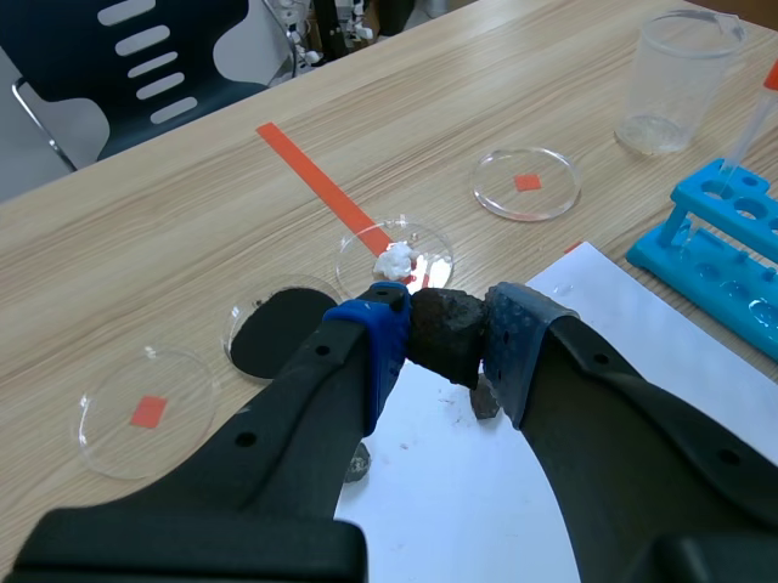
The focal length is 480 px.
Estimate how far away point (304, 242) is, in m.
0.391
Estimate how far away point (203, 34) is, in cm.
97.2
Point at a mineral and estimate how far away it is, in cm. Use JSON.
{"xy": [444, 343], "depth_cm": 14.5}
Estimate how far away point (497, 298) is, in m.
0.140
